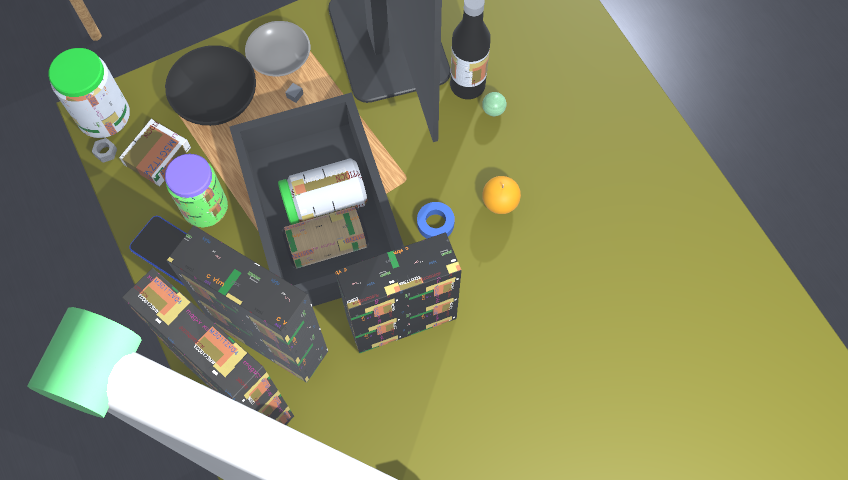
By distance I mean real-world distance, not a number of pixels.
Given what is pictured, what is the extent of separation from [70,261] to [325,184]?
3.526 ft

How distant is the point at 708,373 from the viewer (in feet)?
4.658

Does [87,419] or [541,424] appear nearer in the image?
[541,424]

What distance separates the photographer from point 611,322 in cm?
145.0

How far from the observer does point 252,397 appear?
1.172 metres

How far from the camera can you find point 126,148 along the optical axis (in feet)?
5.022

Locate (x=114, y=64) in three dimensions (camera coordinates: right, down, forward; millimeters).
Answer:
(-802, -455, 2466)

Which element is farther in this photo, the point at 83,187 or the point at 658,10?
the point at 658,10

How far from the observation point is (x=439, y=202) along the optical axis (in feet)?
4.935

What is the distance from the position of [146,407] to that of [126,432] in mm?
1475

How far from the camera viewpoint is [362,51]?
5.315 ft

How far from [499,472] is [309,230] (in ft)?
1.483

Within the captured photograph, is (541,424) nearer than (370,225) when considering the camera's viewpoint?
Yes

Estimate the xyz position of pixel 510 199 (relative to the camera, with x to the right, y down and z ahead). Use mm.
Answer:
(134, -63, 1473)

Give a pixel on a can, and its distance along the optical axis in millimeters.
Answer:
(325,237), 1430 millimeters

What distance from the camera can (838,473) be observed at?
1365 mm

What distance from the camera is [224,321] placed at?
136.0 cm

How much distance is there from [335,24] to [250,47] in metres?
0.151
